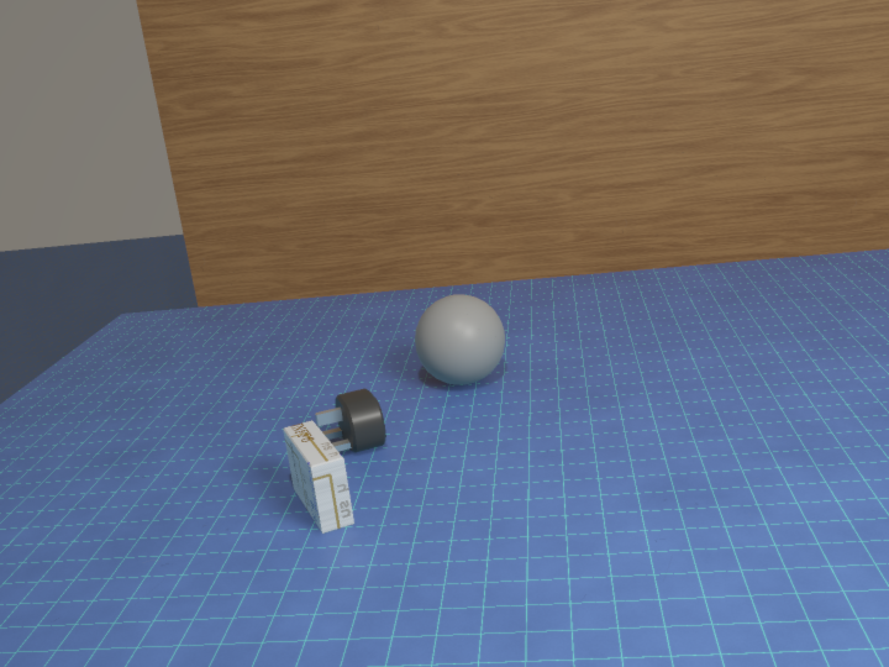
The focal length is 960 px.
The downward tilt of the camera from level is 18°.
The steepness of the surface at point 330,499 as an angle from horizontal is 90°.
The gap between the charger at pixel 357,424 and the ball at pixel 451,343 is 63 mm.
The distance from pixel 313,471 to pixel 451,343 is 191 mm.
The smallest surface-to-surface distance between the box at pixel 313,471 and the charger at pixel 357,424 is 27 mm.
